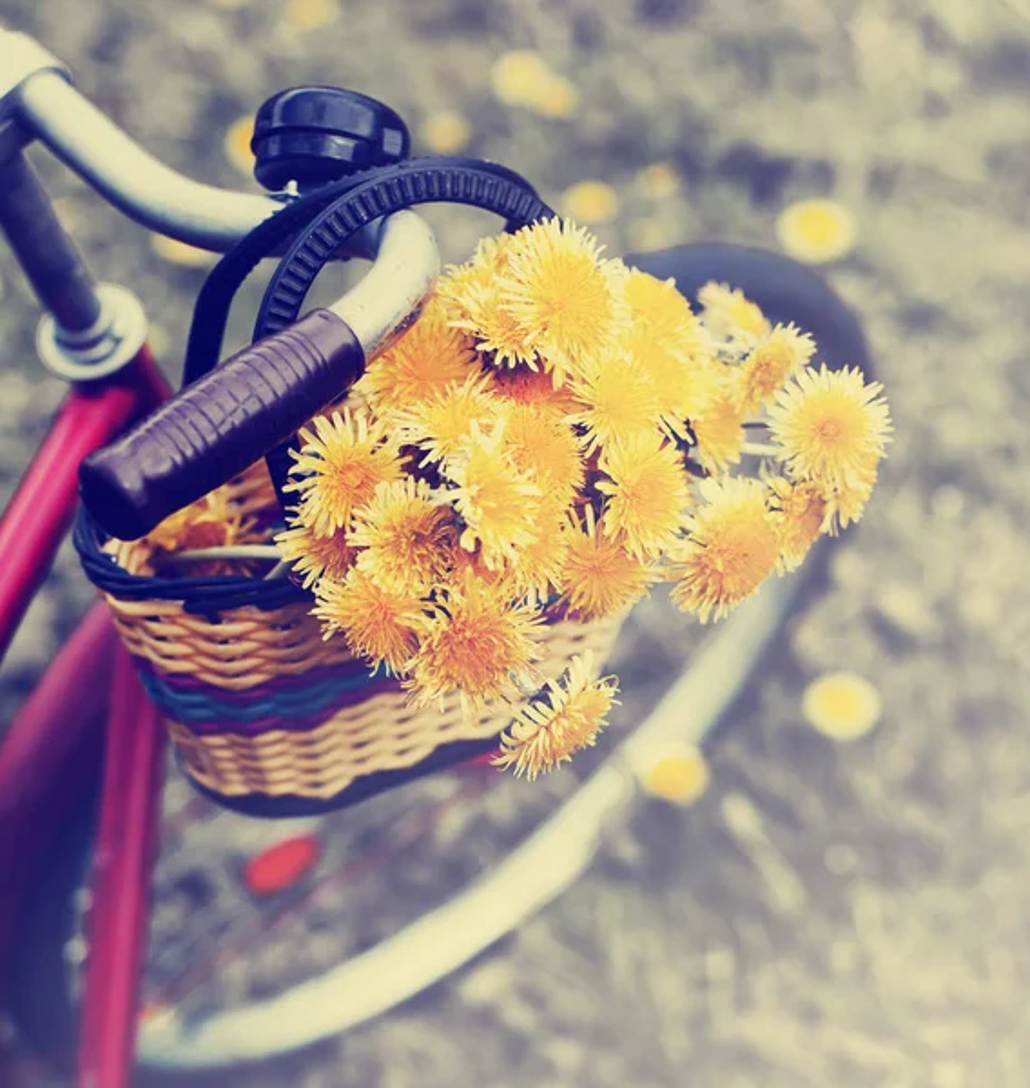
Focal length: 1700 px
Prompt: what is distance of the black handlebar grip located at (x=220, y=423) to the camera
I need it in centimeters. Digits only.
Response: 51.5

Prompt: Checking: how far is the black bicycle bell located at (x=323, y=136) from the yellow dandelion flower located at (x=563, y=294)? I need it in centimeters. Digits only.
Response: 11.1

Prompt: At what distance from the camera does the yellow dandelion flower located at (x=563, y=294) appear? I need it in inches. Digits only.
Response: 22.3

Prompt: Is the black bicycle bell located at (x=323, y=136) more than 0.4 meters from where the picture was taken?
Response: Yes.

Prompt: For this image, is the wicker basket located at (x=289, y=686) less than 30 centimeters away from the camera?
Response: No.

